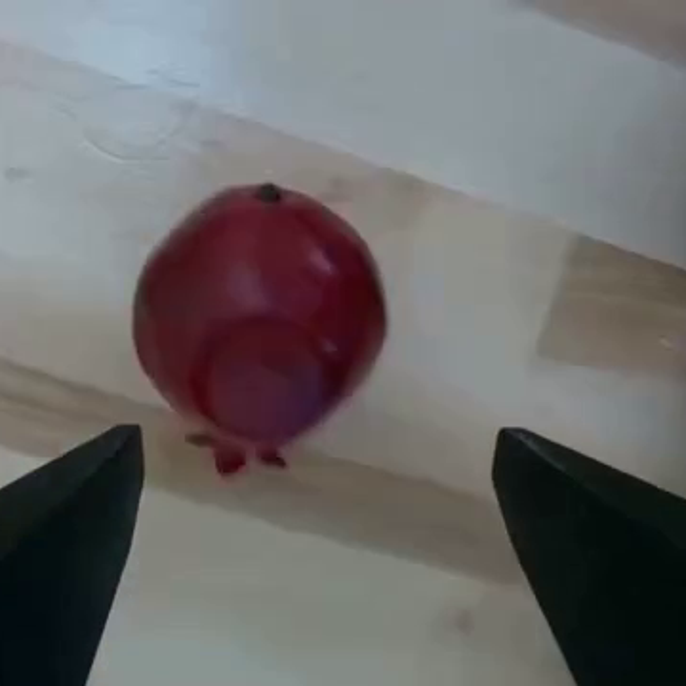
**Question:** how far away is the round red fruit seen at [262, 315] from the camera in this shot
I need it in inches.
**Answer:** The depth is 3.9 inches.

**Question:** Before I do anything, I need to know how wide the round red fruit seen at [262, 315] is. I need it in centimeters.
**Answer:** Around 4.4 centimeters across.

